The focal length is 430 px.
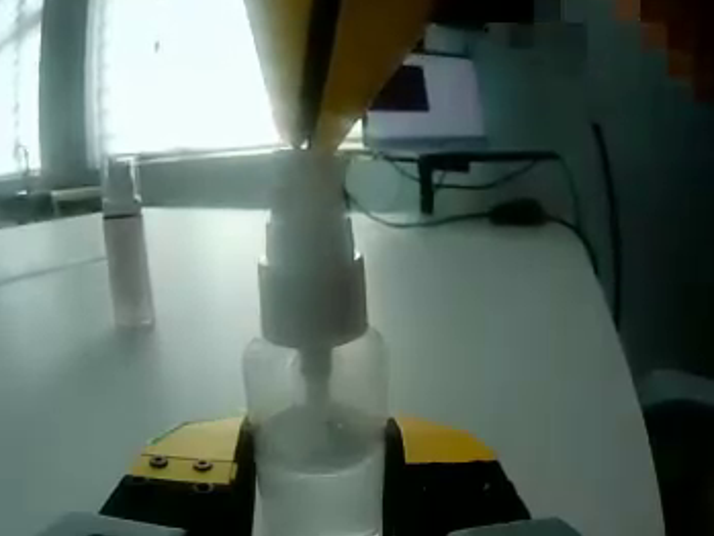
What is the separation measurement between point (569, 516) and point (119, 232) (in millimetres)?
286

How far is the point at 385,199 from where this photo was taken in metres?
1.09

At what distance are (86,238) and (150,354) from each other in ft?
1.87

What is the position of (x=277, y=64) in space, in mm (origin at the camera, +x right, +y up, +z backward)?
(-15, 39, -76)

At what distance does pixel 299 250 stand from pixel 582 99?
1.08 meters

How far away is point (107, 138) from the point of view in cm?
184.8

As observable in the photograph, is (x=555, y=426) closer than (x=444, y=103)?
Yes

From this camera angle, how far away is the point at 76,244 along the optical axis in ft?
1.99

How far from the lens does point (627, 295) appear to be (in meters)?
0.98

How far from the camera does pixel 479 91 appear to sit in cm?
99.3

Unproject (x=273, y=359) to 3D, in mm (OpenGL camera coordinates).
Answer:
(-17, -19, -87)

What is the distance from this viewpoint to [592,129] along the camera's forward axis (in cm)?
91.9

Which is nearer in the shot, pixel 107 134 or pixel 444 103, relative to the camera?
pixel 444 103

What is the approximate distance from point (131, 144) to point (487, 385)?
2.05m

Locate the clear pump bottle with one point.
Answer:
(314, 465)

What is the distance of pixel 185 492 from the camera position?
6.9 centimetres

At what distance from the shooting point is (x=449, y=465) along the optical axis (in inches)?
3.32

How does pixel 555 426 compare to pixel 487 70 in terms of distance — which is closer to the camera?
pixel 555 426
